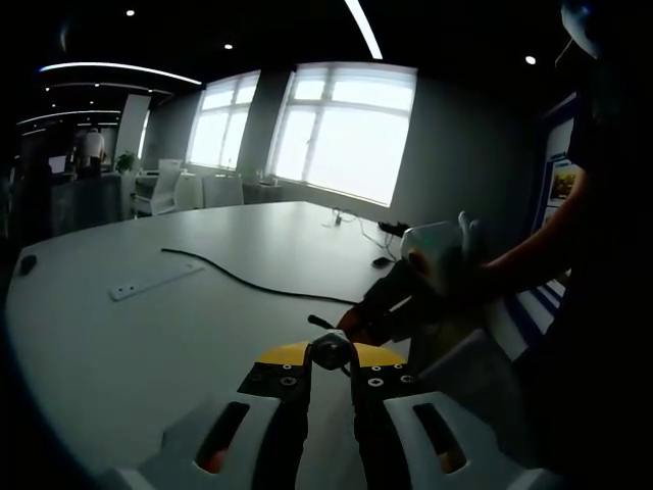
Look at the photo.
The actual distance between pixel 198,346 and pixel 344,131 is close to 2.7 m.
The distance between the lens and pixel 327,155 is 2.6 m.
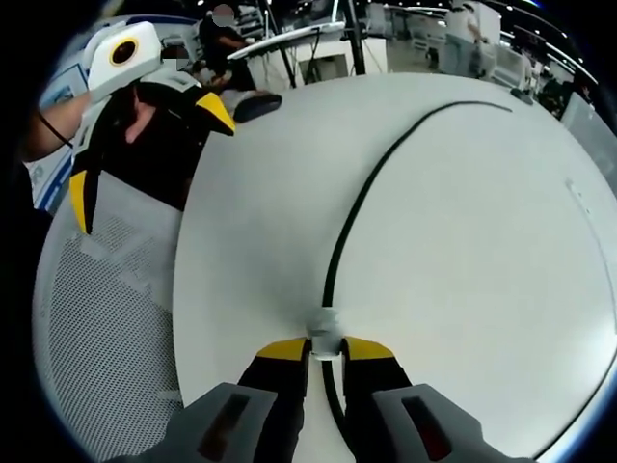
The actual distance between pixel 425,290 and pixel 237,141 is close to 0.3 m.
The distance between the lens and pixel 237,141 is 0.3 m.
